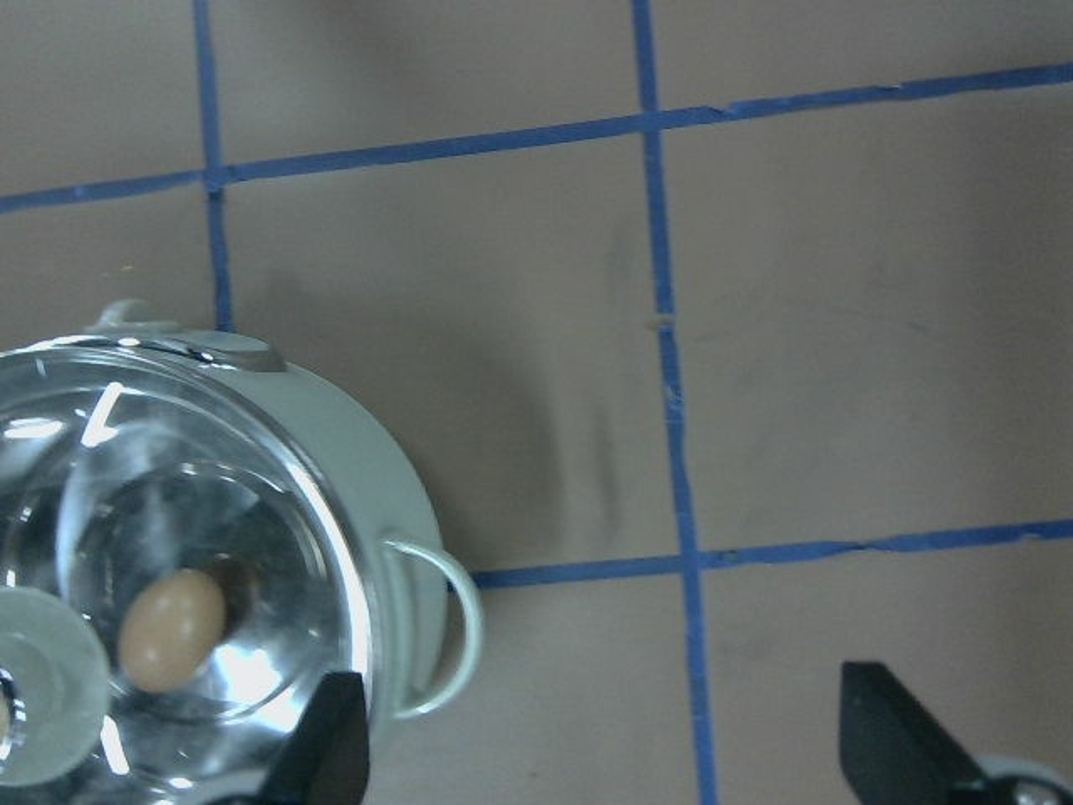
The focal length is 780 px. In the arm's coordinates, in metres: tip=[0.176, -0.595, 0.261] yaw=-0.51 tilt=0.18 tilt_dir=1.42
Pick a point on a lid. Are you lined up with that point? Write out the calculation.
Lid: pixel (161, 507)
Spot straight below the gripper: (596, 535)
Error right in the picture ≈ -0.217 m
Error up in the picture ≈ 0.023 m
Picture right, in the arm's axes = (cos(yaw), sin(yaw)) = (cos(-0.51), sin(-0.51)) = (0.873, -0.488)
Picture up, in the arm's axes = (-sin(yaw), cos(yaw)) = (0.488, 0.873)
Move = error right × picture right + error up × picture up = -0.217 × (0.873, -0.488) + 0.023 × (0.488, 0.873) = (-0.178, 0.126) m
Goal = tip + move = (0.176, -0.595) + (-0.178, 0.126) = (-0.002, -0.469) m
Distance to move = √((-0.178)² + 0.126²) = 0.218 m
Lined up (within 0.02 m)? 0.218 ≥ 0.02, so no
